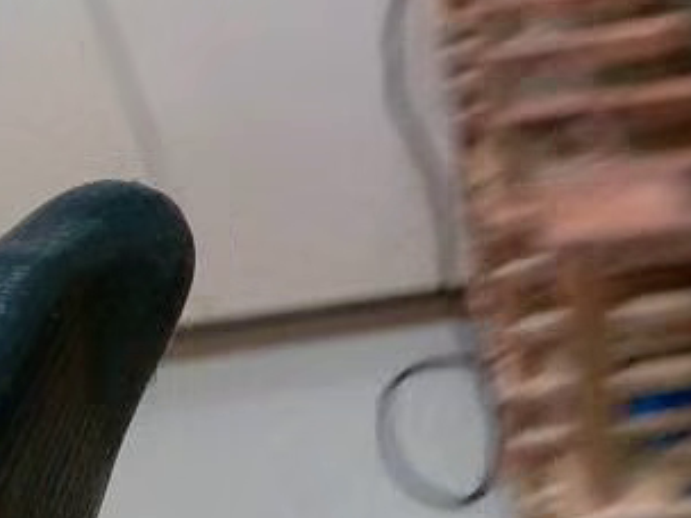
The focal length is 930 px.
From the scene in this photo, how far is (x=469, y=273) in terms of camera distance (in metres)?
1.013

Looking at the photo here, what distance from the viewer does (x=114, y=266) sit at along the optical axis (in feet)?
0.284

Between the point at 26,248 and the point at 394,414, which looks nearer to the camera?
the point at 26,248

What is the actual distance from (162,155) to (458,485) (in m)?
0.433

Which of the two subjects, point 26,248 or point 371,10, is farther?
point 371,10

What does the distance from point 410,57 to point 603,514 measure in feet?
1.588

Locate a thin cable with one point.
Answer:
(442, 221)

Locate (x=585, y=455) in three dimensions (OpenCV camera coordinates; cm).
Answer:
(10.7, 8.7, 41.9)

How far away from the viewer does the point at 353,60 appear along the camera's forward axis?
82.0 centimetres

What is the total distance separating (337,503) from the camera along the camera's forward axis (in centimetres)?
94.6

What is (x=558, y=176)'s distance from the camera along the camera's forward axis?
33.1cm

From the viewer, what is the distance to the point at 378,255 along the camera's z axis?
0.993 meters

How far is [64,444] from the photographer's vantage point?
77mm

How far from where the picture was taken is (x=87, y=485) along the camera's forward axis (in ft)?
0.276

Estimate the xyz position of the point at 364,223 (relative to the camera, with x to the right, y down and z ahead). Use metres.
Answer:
(0.021, -0.037, 0.958)

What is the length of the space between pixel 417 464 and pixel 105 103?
46.8 cm

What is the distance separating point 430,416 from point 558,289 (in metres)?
0.670

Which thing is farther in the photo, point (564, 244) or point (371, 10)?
point (371, 10)
